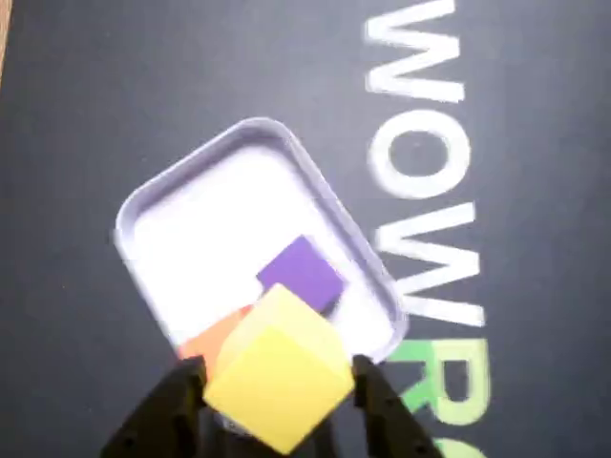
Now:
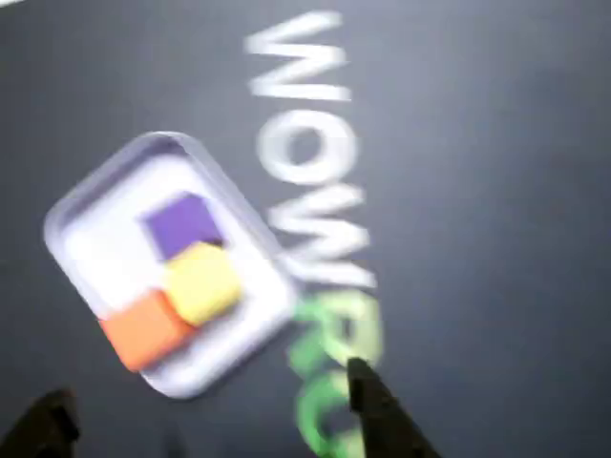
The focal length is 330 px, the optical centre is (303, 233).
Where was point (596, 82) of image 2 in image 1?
out of view
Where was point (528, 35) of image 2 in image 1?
out of view
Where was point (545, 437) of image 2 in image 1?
out of view
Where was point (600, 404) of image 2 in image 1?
out of view
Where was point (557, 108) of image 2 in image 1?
out of view
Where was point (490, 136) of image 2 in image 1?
out of view
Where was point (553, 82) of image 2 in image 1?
out of view
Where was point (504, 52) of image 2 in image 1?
out of view
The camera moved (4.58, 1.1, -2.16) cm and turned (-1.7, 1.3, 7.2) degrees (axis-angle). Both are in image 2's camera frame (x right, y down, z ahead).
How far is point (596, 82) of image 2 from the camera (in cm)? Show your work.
Same point in image 1: out of view, so can't triangulate
Depth ≈ 18.6 cm
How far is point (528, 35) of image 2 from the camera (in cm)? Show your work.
Same point in image 1: out of view, so can't triangulate
Depth ≈ 19.1 cm
